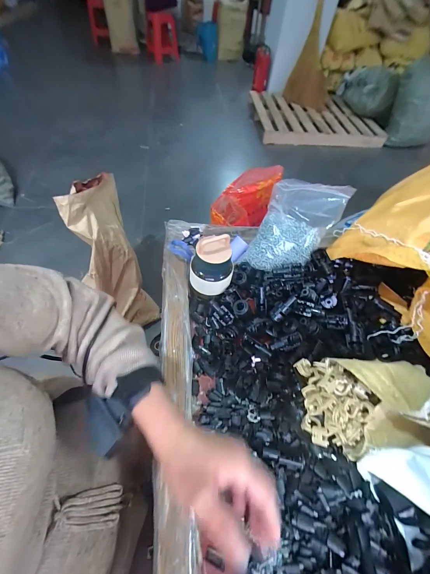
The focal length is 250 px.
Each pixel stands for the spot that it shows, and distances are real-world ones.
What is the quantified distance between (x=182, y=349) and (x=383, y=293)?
39.8 centimetres

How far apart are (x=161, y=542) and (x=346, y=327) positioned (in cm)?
38.4

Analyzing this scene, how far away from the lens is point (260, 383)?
1.255 ft

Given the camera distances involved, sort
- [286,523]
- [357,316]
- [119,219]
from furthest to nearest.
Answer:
[119,219] > [357,316] > [286,523]

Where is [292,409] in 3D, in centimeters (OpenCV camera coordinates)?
(11.3, 18.0, 36.4)

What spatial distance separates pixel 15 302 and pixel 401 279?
586mm

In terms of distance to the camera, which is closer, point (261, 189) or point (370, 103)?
point (261, 189)

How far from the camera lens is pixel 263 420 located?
35.5 cm

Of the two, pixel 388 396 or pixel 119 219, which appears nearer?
pixel 388 396

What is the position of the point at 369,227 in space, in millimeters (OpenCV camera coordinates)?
(292, -112, 467)

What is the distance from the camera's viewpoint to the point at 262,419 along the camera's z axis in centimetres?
35.6

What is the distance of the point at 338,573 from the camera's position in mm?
266

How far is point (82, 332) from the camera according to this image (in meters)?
0.280

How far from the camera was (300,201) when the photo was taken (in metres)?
0.474

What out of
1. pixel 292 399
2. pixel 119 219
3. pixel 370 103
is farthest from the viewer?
pixel 370 103

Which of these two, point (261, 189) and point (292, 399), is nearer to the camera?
point (292, 399)

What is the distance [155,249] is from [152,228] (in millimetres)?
131

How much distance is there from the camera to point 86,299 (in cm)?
29.5

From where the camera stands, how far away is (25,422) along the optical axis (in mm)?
198

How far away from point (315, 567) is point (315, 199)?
1.702ft

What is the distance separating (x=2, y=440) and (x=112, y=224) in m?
0.771

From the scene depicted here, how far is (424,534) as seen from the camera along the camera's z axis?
0.956 feet

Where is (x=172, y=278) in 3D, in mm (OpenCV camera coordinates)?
(-82, -16, 479)
